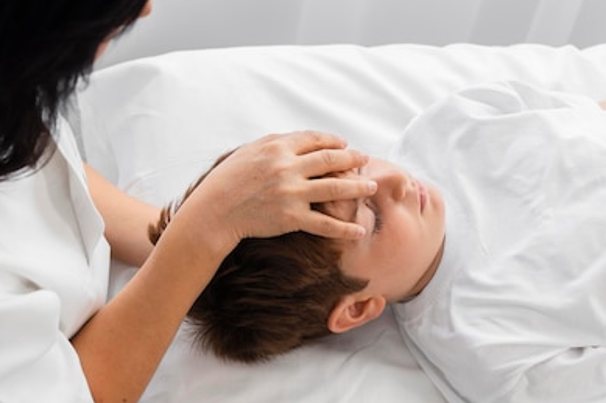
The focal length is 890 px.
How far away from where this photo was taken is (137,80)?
1.49 m

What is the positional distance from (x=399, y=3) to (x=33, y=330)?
151 cm

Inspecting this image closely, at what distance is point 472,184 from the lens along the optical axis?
130 cm

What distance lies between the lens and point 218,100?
1.45m

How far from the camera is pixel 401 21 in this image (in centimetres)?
218

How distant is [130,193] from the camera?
139cm

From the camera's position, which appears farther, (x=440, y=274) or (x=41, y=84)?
(x=440, y=274)

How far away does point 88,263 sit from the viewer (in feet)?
3.45

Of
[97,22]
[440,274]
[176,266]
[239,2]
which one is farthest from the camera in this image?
[239,2]

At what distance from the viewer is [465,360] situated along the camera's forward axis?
3.62 feet

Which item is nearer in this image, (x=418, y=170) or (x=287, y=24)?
(x=418, y=170)

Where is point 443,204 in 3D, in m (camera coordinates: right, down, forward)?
(0.20, 0.00, 1.24)

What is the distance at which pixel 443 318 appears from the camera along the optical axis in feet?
3.79

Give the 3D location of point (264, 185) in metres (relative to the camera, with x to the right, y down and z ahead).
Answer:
(-0.04, -0.02, 1.00)

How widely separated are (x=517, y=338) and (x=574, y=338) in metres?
0.08

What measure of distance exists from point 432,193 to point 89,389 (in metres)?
0.53

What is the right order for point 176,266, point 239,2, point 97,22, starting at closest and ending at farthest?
point 97,22 < point 176,266 < point 239,2

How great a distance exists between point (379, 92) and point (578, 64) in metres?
0.38

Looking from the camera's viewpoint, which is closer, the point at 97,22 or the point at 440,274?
the point at 97,22

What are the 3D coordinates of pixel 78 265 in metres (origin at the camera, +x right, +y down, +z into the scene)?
(-0.25, 0.07, 1.01)

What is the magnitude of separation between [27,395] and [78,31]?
0.38 meters

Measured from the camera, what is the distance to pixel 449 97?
1367 mm

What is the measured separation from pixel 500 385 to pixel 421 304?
0.54ft
